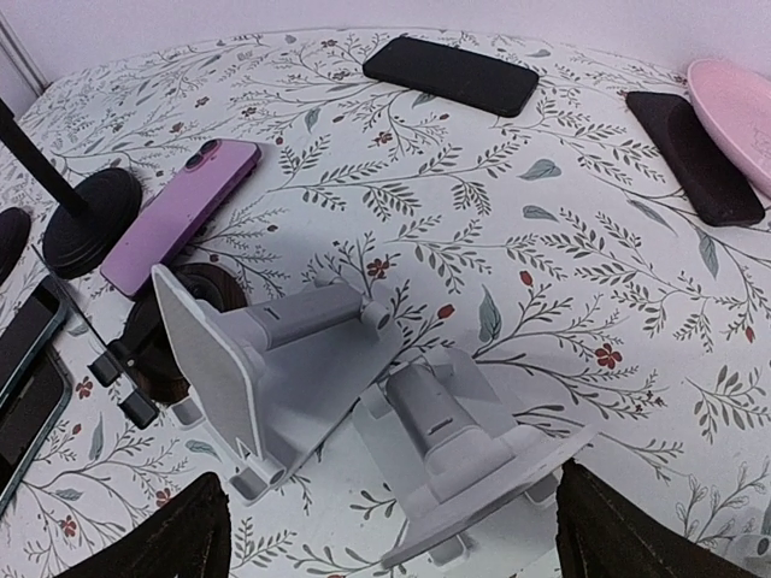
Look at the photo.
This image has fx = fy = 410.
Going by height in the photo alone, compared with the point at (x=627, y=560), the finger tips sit higher.
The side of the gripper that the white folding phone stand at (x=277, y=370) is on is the left.
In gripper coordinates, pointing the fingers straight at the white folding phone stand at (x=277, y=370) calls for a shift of 58 millimeters to the left and 40 millimeters down.
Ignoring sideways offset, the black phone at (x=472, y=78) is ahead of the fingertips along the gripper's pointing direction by 289 millimeters.
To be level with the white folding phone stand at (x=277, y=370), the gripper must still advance 106 millimeters.
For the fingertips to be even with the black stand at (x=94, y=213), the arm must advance 216 millimeters.
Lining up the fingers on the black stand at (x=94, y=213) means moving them 243 millimeters to the left and 24 millimeters up.
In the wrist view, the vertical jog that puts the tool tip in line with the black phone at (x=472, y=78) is 113 millimeters up.
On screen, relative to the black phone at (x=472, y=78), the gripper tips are lower.
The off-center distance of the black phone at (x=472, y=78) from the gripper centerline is 71 millimeters to the right.
